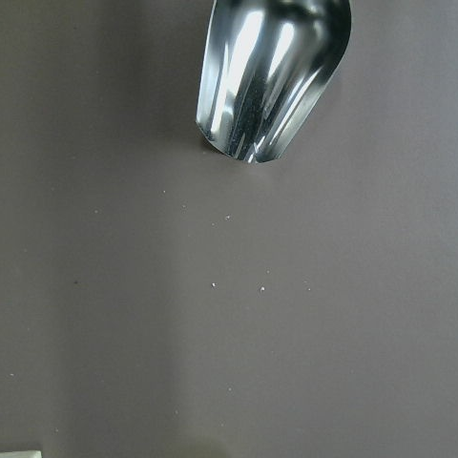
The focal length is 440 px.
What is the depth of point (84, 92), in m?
0.33
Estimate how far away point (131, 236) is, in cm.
34.4
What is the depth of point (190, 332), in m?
0.35
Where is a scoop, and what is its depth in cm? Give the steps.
Position in the image: (273, 52)
Opposite edges: (202, 67), (326, 85)
Size in the image = √((326 - 202)² + (85 - 67)²) = 125 px
True size ≈ 8.8 cm
Distance = focal length × true size / size in the image = 440 × 8.8 / 125 = 31.0 cm
